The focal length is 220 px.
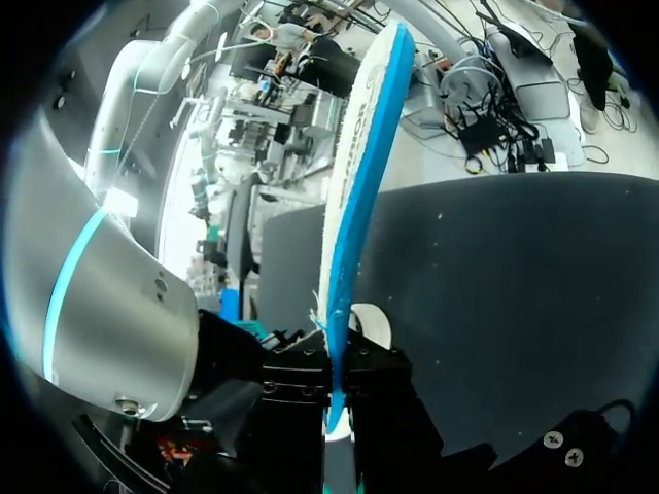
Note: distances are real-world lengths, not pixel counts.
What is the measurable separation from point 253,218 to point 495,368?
4.446 ft

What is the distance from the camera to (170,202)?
387.2cm

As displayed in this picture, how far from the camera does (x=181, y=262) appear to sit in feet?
13.800

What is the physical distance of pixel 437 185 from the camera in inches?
8.09

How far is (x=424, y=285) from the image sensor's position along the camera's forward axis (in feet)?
0.686

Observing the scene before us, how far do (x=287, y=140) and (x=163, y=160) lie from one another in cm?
373.5

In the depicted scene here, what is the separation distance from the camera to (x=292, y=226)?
20.81 inches

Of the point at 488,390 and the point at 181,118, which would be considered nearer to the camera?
the point at 488,390

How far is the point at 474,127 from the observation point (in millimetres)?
674

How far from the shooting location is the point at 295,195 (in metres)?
1.488

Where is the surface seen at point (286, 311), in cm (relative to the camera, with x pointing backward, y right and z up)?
(-51.4, -12.2, -14.0)

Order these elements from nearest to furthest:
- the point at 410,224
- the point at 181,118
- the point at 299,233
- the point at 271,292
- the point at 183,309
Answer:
the point at 183,309, the point at 410,224, the point at 299,233, the point at 271,292, the point at 181,118

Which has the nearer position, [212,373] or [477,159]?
[212,373]

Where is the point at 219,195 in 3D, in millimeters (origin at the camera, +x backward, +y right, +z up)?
(-4417, -2714, 1383)

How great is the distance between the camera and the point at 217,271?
14.996 ft

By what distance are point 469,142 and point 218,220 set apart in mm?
5047

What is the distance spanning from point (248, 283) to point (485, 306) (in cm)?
142.9

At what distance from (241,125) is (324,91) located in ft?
6.579

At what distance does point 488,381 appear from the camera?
13.2 centimetres

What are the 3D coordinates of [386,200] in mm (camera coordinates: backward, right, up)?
(-267, 64, 69)

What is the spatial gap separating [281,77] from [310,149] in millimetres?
877

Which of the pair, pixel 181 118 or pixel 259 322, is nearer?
pixel 259 322

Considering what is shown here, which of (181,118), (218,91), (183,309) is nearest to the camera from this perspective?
(183,309)
